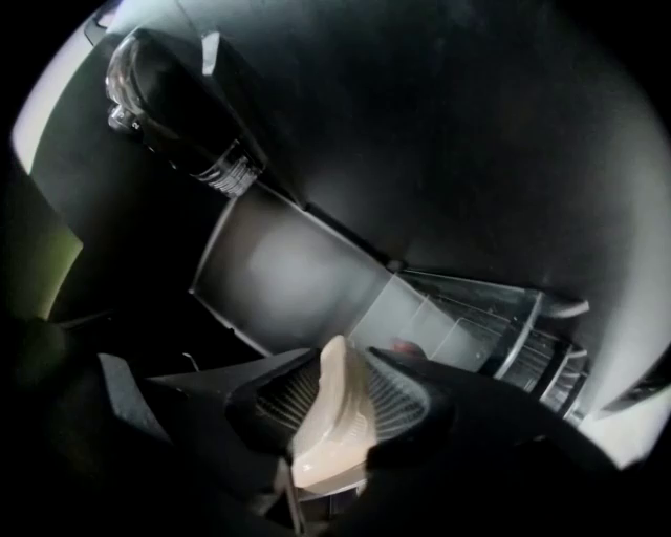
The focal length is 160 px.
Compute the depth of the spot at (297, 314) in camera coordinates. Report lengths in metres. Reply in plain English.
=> From the viewpoint of this photo, the spot at (297, 314) is 0.327 m away.
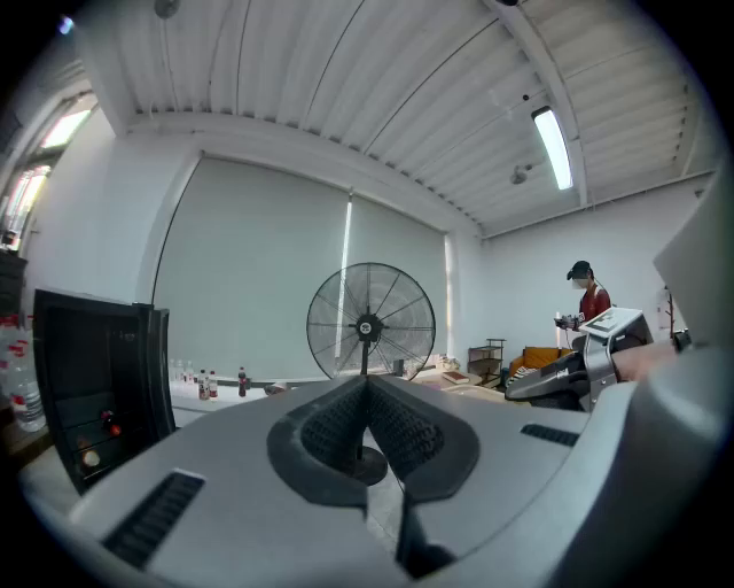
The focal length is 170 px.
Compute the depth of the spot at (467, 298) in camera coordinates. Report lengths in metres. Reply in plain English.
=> From the viewpoint of this photo, the spot at (467, 298) is 2.960 m away.
